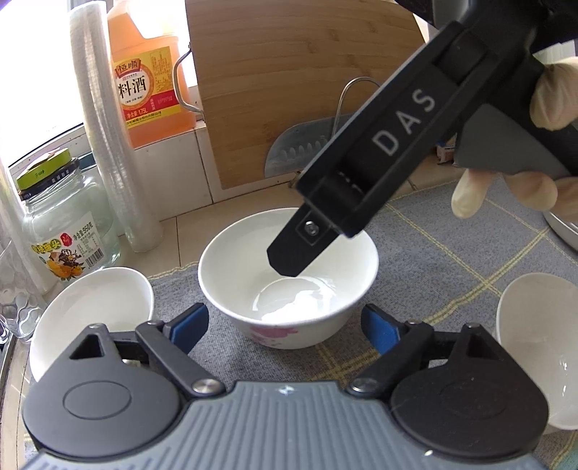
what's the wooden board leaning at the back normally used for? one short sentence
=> It's normally used as a surface for cutting food on.
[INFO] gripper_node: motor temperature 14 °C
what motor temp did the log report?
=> 14 °C
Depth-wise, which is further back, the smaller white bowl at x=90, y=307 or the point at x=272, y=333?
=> The smaller white bowl
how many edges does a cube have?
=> 12 edges
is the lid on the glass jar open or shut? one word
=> Shut
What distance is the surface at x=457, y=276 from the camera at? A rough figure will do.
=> 20 cm
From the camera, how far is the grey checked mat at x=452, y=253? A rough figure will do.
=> 22 cm
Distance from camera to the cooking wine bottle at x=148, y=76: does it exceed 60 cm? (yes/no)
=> No
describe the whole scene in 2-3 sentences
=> A black gripper is held over a counter covered with a grey checked mat, with a white bowl in the middle and other white bowls or cups to either side. Behind them are a glass jar, a clear plastic roll, an orange bottle and a wooden board leaning against the wall. A gloved hand is partly visible at the right.
